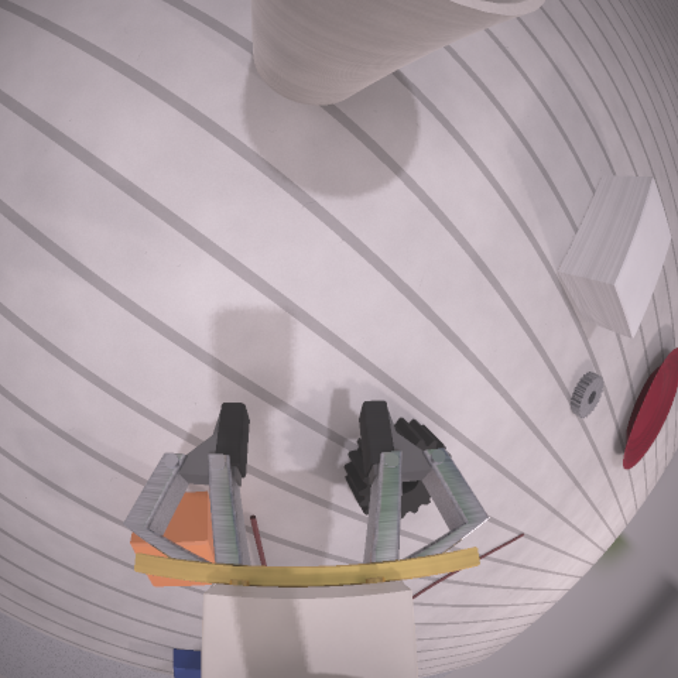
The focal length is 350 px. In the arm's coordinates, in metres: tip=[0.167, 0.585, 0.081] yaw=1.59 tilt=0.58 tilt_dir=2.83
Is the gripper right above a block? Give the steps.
Block: at (617, 253)
Going straight down, the gripper lands at: (282, 363)
Gap right in the image ≈ 0.193 m
Gap up in the image ≈ 0.063 m
Image right, in the arm's axes = (cos(yaw), sin(yaw)) = (cos(1.59), sin(1.59)) = (-0.019, 1.000)
Image up, in the arm's axes = (-sin(yaw), cos(yaw)) = (-1.000, -0.019)
Move = gap right × image right + gap up × image up = 0.193 × (-0.019, 1.000) + 0.063 × (-1.000, -0.019) = (-0.067, 0.192) m
New position = tip + move = (0.167, 0.585) + (-0.067, 0.192) = (0.100, 0.777) m
Distance to move = √((-0.067)² + 0.192²) = 0.203 m
Lined up (within 0.02 m)? 0.203 ≥ 0.02, so no
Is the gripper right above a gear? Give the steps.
Gear: at (584, 391)
Going straight down, the gripper lands at: (282, 363)
Gap right in the image ≈ 0.238 m
Gap up in the image ≈ -0.049 m
Image right, in the arm's axes = (cos(yaw), sin(yaw)) = (cos(1.59), sin(1.59)) = (-0.019, 1.000)
Image up, in the arm's axes = (-sin(yaw), cos(yaw)) = (-1.000, -0.019)
Move = gap right × image right + gap up × image up = 0.238 × (-0.019, 1.000) + (-0.049) × (-1.000, -0.019) = (0.044, 0.239) m
New position = tip + move = (0.167, 0.585) + (0.044, 0.239) = (0.211, 0.824) m
Distance to move = √(0.044² + 0.239²) = 0.243 m
Lined up (within 0.02 m)? 0.243 ≥ 0.02, so no
